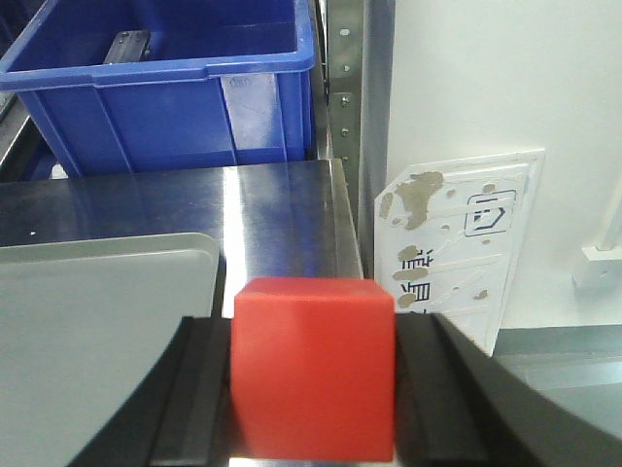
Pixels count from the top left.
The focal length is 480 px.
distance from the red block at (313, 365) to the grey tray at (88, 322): 0.395 meters
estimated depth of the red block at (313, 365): 0.095 meters
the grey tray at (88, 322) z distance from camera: 0.430 meters
